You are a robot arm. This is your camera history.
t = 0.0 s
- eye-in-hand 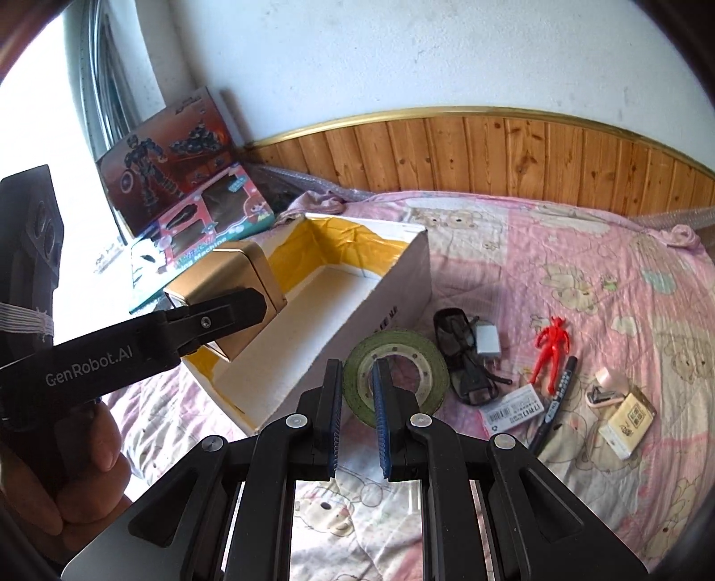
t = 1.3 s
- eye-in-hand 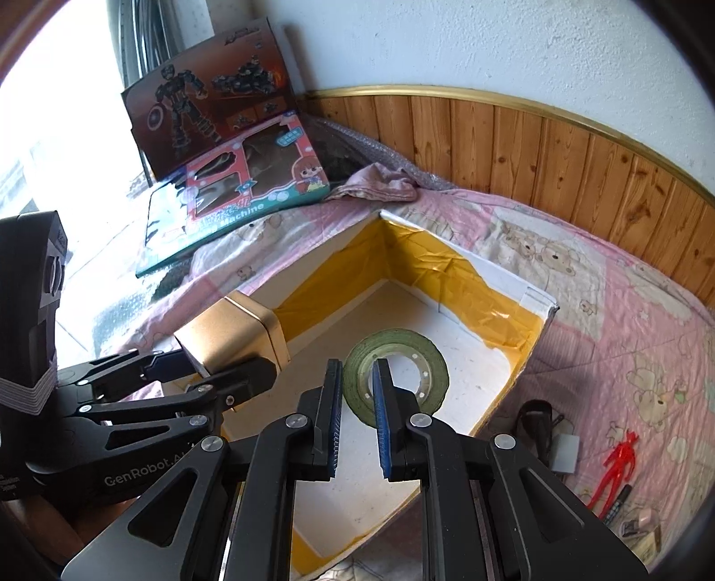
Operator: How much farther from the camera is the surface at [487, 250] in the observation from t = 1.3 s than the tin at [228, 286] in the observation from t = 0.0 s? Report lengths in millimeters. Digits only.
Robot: 289
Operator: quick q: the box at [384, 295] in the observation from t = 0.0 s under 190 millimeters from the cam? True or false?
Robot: false
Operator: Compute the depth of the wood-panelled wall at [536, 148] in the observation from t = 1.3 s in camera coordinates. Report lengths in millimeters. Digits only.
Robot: 363
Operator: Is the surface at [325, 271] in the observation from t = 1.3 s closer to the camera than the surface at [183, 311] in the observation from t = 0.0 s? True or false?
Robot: false
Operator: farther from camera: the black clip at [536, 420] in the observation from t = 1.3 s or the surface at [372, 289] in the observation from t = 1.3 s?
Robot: surface at [372, 289] in the observation from t = 1.3 s
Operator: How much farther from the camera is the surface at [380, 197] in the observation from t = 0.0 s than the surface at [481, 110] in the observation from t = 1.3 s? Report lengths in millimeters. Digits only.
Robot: 314
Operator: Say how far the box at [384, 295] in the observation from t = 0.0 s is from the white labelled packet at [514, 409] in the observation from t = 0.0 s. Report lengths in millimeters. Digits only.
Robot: 189
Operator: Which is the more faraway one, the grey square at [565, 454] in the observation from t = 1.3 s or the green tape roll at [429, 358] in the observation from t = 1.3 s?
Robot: grey square
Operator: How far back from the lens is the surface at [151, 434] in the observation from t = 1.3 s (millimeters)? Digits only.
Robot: 69
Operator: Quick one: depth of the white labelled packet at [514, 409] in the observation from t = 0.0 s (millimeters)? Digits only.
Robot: 238
